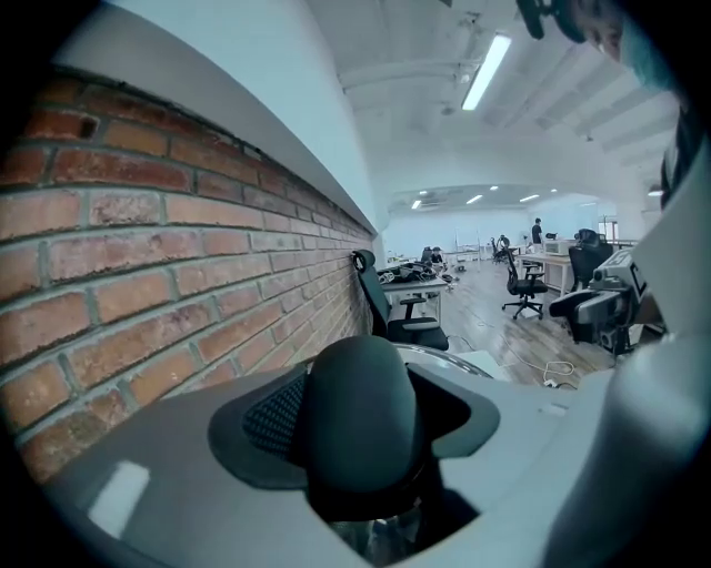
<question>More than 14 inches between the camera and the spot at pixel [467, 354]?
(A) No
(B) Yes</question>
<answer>B</answer>
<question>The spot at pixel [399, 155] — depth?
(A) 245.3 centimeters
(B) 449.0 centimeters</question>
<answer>A</answer>
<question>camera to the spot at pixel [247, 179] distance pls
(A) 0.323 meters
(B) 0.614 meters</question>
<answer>A</answer>
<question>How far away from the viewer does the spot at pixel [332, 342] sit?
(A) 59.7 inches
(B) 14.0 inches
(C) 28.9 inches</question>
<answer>C</answer>
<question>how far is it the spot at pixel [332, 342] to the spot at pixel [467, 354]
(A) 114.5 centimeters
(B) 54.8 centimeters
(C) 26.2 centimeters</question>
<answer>B</answer>
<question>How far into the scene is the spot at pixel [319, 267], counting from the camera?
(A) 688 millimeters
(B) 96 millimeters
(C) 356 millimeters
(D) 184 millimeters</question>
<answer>A</answer>
